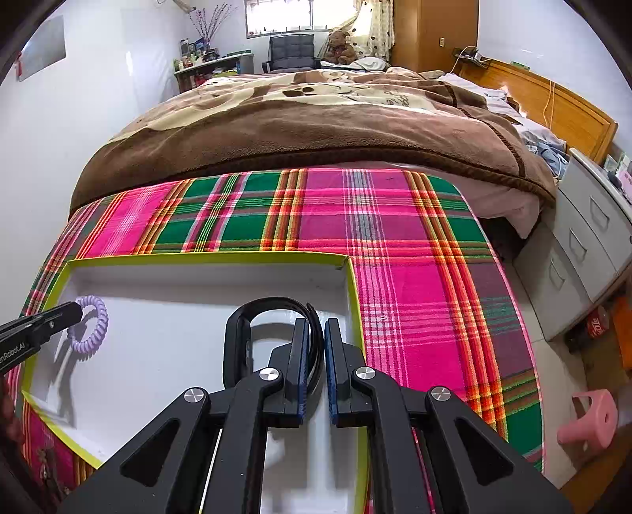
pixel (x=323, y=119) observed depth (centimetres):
55.6
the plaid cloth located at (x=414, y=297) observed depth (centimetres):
16.1
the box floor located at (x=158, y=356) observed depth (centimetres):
13.3
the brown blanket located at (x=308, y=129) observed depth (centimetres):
51.8
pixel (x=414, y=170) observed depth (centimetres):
49.8
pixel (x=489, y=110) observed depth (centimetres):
78.4
